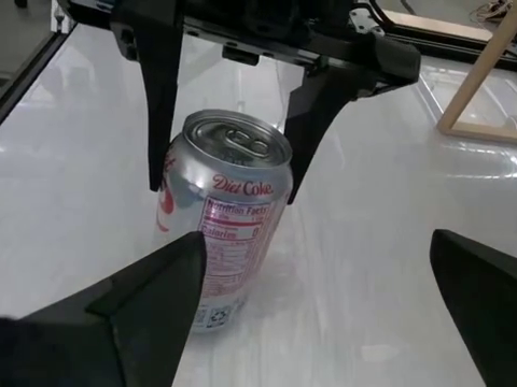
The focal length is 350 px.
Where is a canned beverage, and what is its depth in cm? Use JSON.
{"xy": [227, 182], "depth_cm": 15.5}
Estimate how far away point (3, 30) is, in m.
1.486
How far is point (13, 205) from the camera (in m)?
0.260
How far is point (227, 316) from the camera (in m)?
0.213
